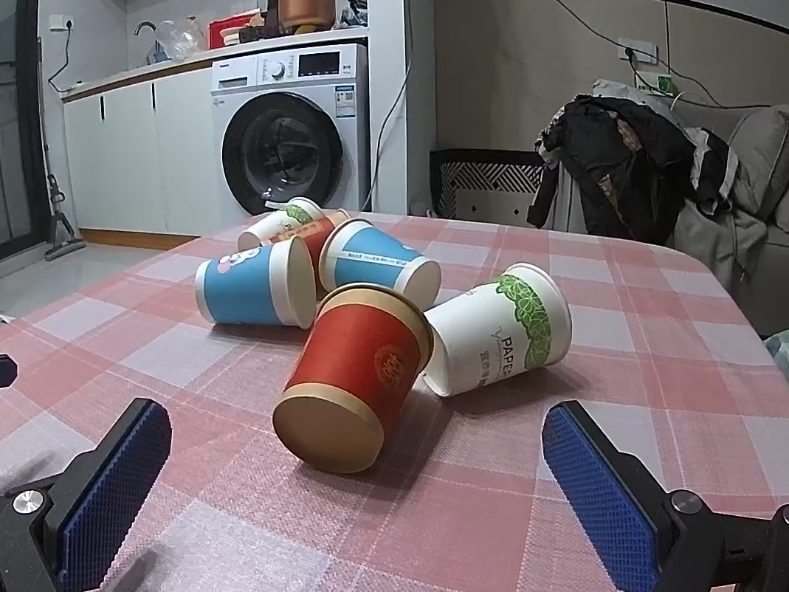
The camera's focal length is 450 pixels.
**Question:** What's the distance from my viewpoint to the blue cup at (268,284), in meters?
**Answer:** 0.329 m

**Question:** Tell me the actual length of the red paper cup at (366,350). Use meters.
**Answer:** 0.103 m

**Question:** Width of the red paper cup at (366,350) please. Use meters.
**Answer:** 0.056 m

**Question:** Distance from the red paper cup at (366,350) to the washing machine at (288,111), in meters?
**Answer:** 1.444 m

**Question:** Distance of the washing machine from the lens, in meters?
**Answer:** 1.496 m

